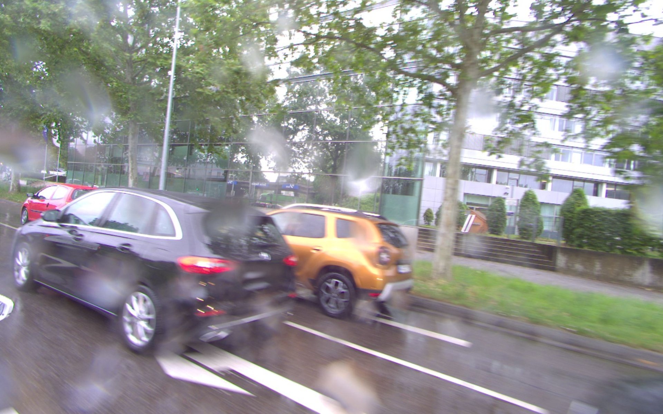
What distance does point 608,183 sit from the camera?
147 feet

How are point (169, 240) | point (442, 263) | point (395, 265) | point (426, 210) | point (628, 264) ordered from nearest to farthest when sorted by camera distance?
point (169, 240) < point (395, 265) < point (442, 263) < point (628, 264) < point (426, 210)

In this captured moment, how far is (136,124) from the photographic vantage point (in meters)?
16.1

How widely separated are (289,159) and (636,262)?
2767 centimetres

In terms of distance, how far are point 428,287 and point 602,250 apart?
36.2ft

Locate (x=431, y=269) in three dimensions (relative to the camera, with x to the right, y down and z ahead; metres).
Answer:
(3.08, 1.59, 10.61)

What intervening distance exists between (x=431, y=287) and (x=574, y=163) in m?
46.6

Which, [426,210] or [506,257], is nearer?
[506,257]

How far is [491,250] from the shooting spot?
651 inches

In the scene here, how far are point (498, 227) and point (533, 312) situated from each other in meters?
17.1

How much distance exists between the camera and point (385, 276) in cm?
502

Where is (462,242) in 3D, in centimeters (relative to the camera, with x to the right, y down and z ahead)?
(668, 130, 1753)

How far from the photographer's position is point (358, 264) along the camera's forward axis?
5081 millimetres

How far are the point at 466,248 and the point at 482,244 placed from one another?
80 centimetres

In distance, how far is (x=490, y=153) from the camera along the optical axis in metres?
10.9

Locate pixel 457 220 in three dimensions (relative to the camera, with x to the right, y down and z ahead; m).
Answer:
(3.15, 0.09, 8.61)

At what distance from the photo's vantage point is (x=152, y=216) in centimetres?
350

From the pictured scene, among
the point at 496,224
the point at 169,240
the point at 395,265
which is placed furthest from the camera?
the point at 496,224

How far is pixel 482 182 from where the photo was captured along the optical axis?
121 feet

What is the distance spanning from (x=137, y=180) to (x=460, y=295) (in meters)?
15.5

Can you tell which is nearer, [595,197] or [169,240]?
[169,240]

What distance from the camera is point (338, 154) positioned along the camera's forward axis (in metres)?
32.0
